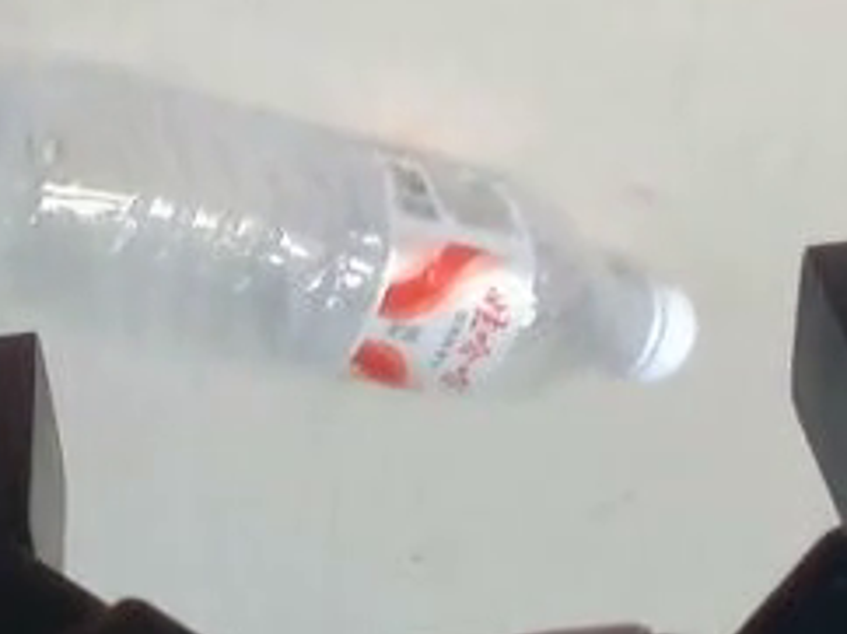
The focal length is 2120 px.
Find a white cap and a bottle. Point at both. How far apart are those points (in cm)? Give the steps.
White cap: at (670, 338), depth ~ 66.5 cm
Bottle: at (159, 208), depth ~ 58.2 cm
Difference across the image ~ 16.1 cm
Depth difference = 66.5 - 58.2 = 8.3 cm
Straight-line distance = sqrt(difference across the image**2 + depth difference**2) = sqrt(16.1**2 + 8.3**2) = 18.1 cm
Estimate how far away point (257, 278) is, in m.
0.61
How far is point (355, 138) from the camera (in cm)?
64.3
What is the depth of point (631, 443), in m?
0.76
